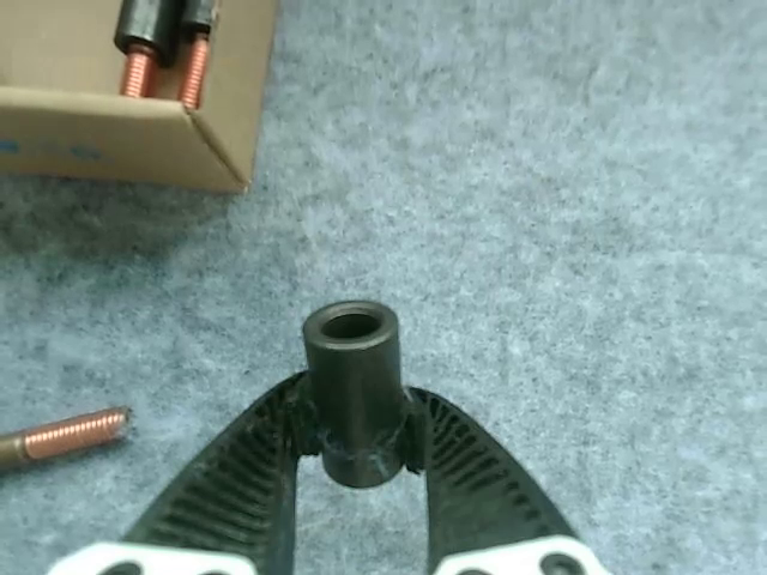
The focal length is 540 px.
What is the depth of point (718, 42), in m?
0.18
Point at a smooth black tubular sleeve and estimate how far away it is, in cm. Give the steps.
Location: (352, 458)
Edges: (311, 399), (403, 389)
Size in pixels = √((403 - 311)² + (399 - 389)²) = 93 px
Actual size ≈ 1.8 cm
Depth = focal length · actual size / size in pixels = 540 · 1.8 / 93 = 10.5 cm
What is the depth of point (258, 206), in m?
0.17
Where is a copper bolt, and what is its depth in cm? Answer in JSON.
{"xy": [52, 440], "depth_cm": 15.4}
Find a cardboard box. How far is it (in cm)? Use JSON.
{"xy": [67, 125], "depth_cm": 13.3}
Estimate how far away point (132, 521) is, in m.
0.16
